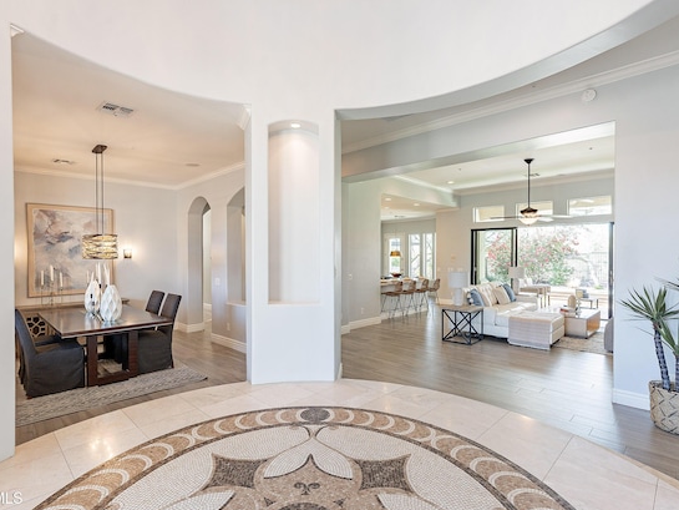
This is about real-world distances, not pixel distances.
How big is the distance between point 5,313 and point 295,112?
116 inches

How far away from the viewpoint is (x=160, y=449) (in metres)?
2.44

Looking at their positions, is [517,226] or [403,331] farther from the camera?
[517,226]

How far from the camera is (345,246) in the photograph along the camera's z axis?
25.0 ft

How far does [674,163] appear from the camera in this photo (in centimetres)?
351

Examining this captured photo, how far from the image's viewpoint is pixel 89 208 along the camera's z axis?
6736 millimetres

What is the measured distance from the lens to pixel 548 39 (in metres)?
2.78

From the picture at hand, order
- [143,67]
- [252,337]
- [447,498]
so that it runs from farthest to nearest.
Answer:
1. [252,337]
2. [143,67]
3. [447,498]

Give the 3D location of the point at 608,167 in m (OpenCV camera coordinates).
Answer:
(5.89, -1.91, 8.20)

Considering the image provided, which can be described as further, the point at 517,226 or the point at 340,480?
the point at 517,226

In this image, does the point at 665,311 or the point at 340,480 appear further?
the point at 665,311

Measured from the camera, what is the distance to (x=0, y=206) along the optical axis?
226 cm

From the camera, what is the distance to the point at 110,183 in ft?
22.9

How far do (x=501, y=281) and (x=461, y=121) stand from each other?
24.5ft

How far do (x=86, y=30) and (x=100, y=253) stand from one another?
11.4 feet

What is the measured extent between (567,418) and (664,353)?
1.10 metres

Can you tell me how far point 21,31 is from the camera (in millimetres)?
2402

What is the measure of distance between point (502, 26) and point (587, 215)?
301 inches

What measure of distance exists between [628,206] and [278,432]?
393cm

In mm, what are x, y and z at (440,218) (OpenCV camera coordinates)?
(3212, -1156, 11832)

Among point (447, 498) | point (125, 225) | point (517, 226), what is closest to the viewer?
point (447, 498)

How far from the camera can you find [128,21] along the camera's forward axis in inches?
118

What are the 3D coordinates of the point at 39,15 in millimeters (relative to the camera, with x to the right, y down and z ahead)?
(-2063, -1642, 2480)
